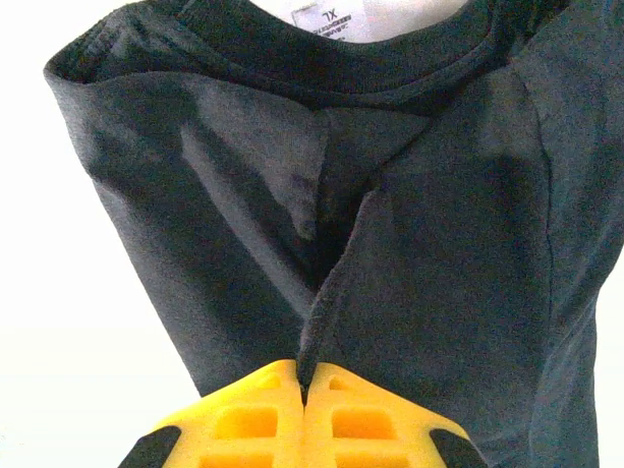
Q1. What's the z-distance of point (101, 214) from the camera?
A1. ~15.0 centimetres

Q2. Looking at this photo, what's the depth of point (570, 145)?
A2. ~19.4 centimetres

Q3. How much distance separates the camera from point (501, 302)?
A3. ~20.3 centimetres

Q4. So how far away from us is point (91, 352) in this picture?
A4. ~16.1 centimetres

